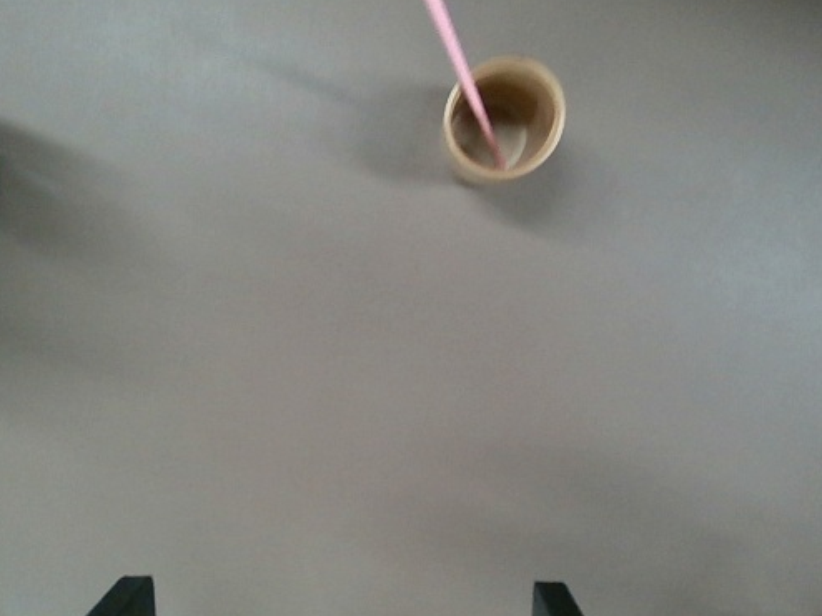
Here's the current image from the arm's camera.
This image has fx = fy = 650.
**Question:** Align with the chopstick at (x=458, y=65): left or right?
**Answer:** right

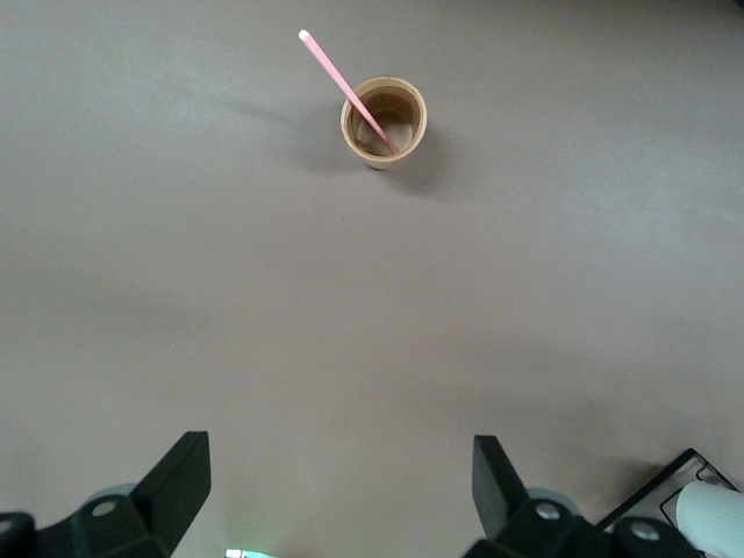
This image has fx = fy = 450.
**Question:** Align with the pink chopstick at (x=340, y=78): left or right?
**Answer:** left

